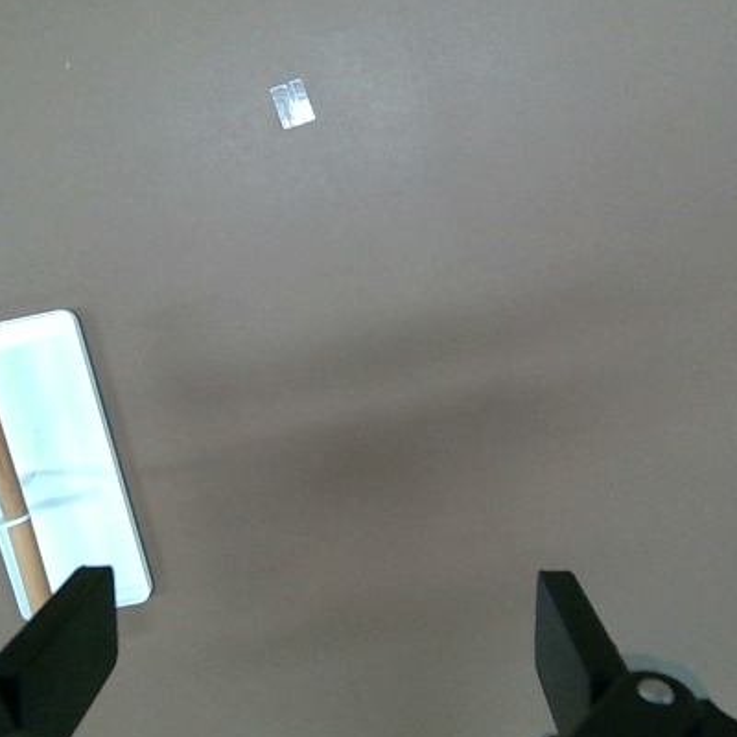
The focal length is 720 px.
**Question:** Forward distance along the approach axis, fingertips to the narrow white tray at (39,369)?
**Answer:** 0.368 m ahead.

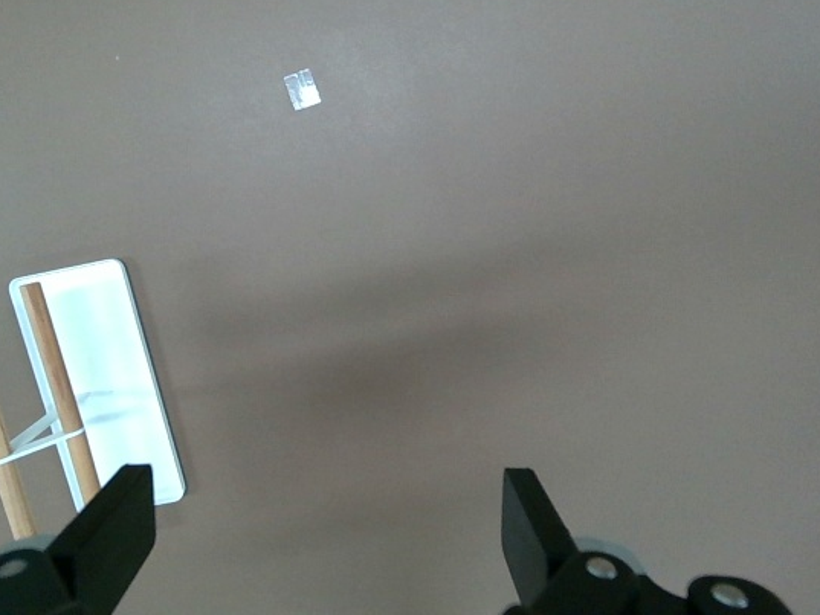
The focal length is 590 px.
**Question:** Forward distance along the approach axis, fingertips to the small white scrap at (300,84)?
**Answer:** 0.358 m ahead.

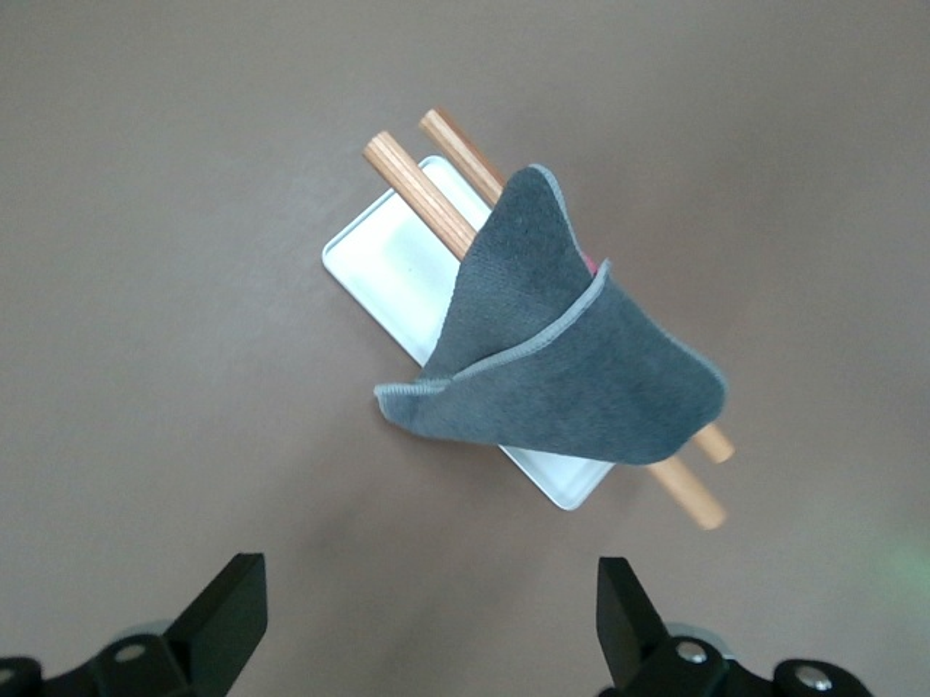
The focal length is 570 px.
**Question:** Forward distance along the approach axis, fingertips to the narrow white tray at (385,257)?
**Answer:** 0.207 m ahead.

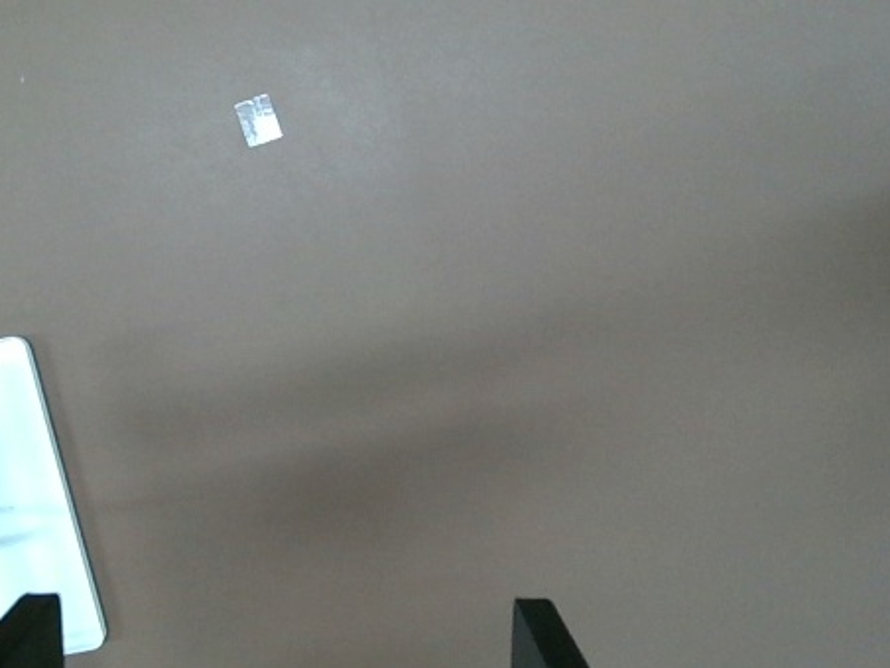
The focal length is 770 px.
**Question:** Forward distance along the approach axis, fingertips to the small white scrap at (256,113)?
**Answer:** 0.362 m ahead.

